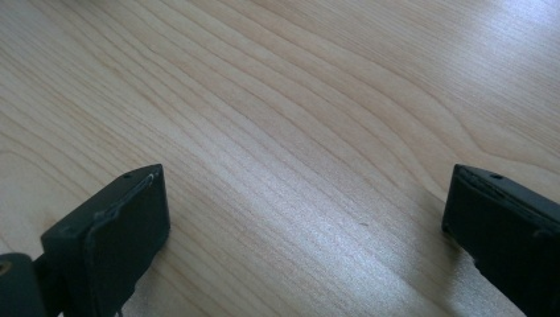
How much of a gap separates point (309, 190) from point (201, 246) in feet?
0.136

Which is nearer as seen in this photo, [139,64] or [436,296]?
[436,296]

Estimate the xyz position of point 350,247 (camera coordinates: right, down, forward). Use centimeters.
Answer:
(2.3, 3.0, 9.4)

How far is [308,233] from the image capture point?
3.81 inches

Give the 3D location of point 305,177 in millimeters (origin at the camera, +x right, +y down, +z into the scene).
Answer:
(10, 7, 106)

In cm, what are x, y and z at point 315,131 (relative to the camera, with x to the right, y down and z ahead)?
(1.4, -1.1, 11.4)

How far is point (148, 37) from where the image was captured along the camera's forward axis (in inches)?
5.46

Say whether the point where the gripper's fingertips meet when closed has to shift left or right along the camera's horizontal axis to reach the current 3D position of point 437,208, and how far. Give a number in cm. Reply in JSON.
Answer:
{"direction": "right", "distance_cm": 4.7}

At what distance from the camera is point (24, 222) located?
9.9 centimetres

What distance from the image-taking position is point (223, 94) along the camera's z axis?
4.84 inches

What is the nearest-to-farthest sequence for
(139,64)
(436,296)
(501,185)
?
(501,185) < (436,296) < (139,64)

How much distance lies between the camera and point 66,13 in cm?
14.7

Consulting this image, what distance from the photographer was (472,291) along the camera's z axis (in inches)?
3.48

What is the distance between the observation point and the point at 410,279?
0.090m

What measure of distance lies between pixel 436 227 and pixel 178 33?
0.140m

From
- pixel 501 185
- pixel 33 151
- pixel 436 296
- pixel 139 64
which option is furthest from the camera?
pixel 139 64

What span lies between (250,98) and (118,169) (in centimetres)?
5.8

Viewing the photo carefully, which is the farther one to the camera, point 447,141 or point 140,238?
point 447,141

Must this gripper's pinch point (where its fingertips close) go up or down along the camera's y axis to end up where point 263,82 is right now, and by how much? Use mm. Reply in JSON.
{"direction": "up", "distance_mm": 40}

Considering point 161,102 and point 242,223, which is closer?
point 242,223

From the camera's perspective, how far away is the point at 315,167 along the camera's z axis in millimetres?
108

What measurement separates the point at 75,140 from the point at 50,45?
60 mm

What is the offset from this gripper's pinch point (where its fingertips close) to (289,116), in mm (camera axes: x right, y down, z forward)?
(-5, -23, 5)

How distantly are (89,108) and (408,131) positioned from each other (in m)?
0.132

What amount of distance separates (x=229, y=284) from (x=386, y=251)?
0.052 meters

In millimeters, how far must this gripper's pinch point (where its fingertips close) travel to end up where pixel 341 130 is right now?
24

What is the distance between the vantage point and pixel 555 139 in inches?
4.42
